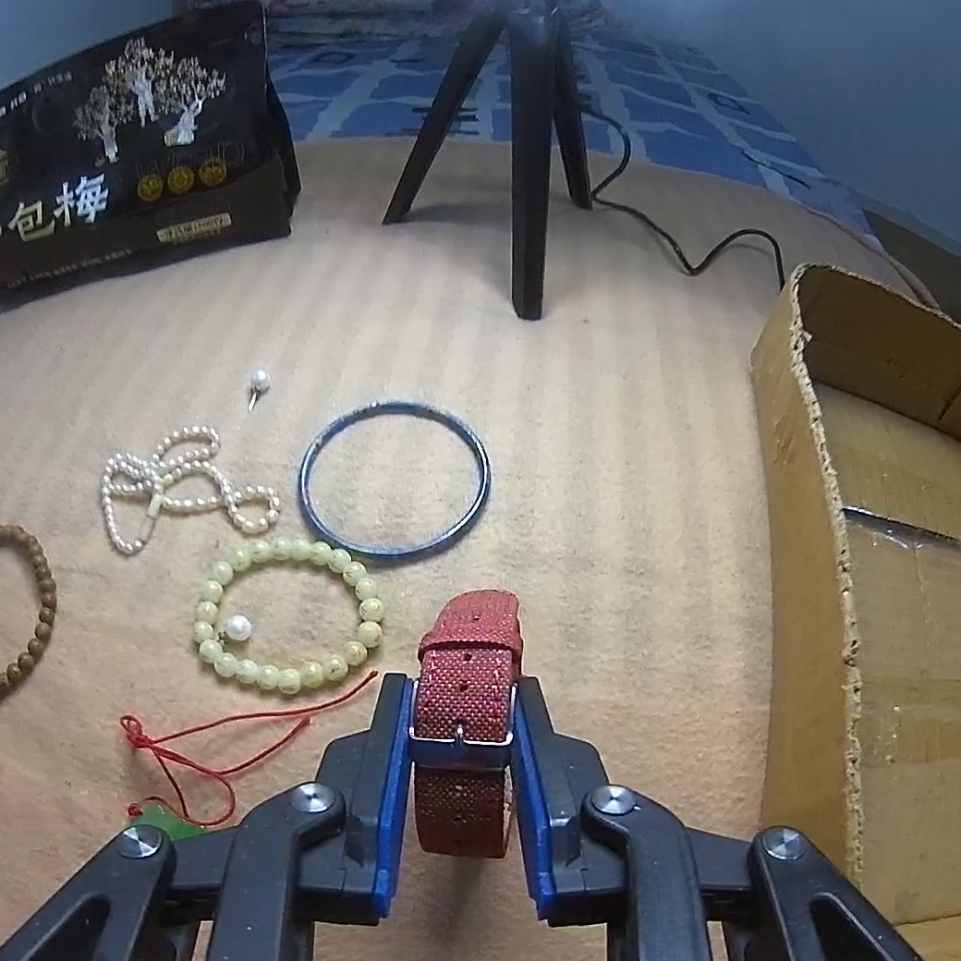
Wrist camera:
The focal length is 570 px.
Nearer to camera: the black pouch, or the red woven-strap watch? the red woven-strap watch
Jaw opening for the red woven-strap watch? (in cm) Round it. 2 cm
